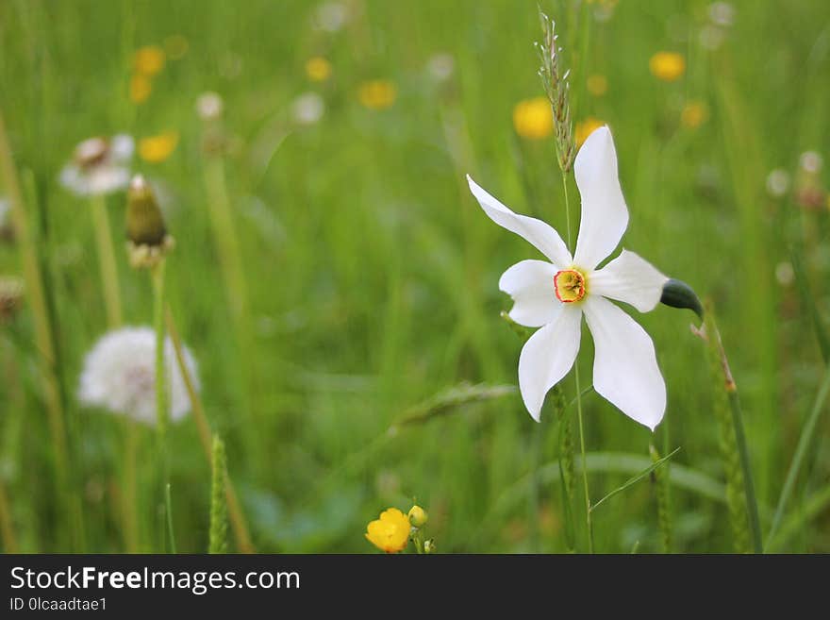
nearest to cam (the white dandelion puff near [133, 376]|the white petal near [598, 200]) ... the white petal
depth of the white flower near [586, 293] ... 26.2 cm
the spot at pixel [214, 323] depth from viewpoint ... 59.2 cm
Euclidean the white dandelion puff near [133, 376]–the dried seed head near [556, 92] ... 24.8 cm
